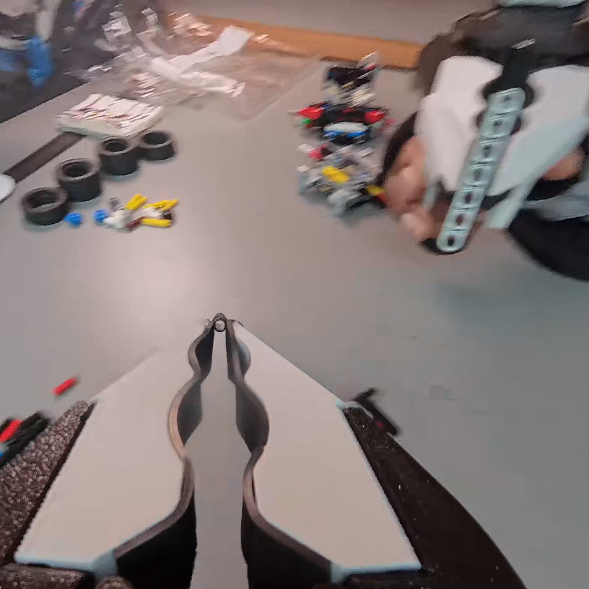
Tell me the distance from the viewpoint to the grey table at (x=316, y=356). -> ~28.3 cm
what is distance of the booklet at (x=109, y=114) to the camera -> ~50.8 cm
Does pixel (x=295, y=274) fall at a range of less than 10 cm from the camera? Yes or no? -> no
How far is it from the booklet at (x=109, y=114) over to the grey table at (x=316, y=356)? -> ~41.5 cm
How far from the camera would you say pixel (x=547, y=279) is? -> ~36.5 cm
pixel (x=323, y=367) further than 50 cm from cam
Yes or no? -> no
